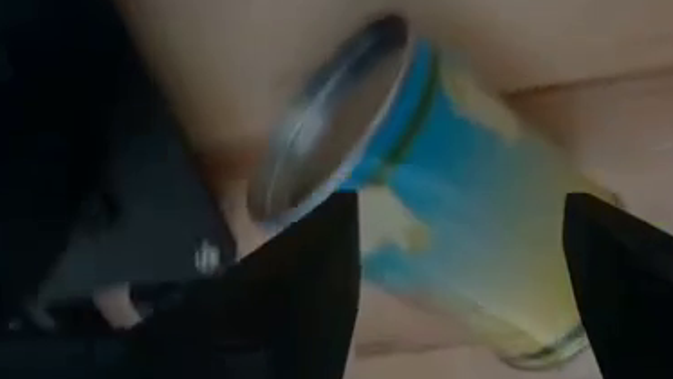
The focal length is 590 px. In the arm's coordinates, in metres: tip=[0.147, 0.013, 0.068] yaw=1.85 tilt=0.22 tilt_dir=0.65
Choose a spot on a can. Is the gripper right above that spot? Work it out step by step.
Can: at (396, 132)
Going straight down, the gripper lands at: (439, 83)
Gap right in the picture ≈ -0.013 m
Gap up in the picture ≈ -0.008 m
Picture right, in the arm's axes = (cos(yaw), sin(yaw)) = (cos(1.85), sin(1.85)) = (-0.276, 0.961)
Picture up, in the arm's axes = (-sin(yaw), cos(yaw)) = (-0.961, -0.276)
Move = gap right · picture right + gap up · picture up = -0.013 · (-0.276, 0.961) + (-0.008) · (-0.961, -0.276) = (0.011, -0.010) m
Target = tip + move = (0.147, 0.013) + (0.011, -0.010) = (0.158, 0.003) m
Length of the move = √(0.011² + (-0.010)²) = 0.015 m
Lined up (within 0.02 m)? 0.015 < 0.02, so yes
